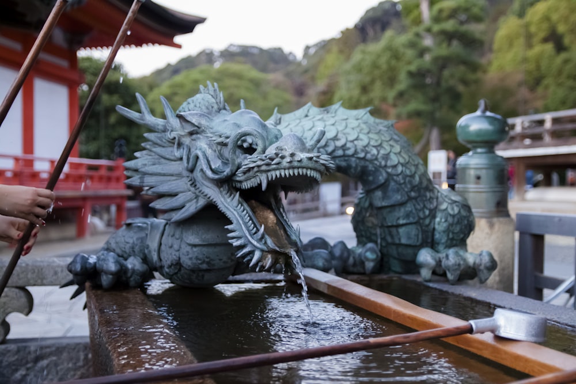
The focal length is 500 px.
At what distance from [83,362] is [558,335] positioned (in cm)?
280

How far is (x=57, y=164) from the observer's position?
2.06 m

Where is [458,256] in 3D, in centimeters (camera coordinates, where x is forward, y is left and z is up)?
(301, -103, -39)

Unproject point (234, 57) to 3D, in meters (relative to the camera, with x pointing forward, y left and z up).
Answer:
(53.12, 5.68, 14.30)

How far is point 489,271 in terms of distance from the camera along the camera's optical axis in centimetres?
298

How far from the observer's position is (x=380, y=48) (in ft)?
77.6

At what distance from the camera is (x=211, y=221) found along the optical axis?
8.02 ft

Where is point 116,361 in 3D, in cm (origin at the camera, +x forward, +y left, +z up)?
(156, 53, -53)

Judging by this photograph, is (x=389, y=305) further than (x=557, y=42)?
No

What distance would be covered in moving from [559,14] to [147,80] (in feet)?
70.9

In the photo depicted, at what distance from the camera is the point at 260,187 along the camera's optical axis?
7.72 feet

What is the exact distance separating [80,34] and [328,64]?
91.6ft

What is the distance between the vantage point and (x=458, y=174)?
414 centimetres

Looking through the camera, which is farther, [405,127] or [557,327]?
[405,127]

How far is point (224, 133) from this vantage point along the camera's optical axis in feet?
7.79

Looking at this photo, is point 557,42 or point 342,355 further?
point 557,42

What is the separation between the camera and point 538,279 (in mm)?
3932

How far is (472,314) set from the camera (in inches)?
94.3

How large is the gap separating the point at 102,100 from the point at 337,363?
64.9ft

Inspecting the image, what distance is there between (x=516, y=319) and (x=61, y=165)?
1.81 metres

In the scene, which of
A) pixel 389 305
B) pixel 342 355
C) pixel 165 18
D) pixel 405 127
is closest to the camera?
pixel 342 355

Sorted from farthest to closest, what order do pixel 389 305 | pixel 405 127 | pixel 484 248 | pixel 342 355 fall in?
pixel 405 127 > pixel 484 248 > pixel 389 305 > pixel 342 355

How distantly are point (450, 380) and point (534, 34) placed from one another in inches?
1027
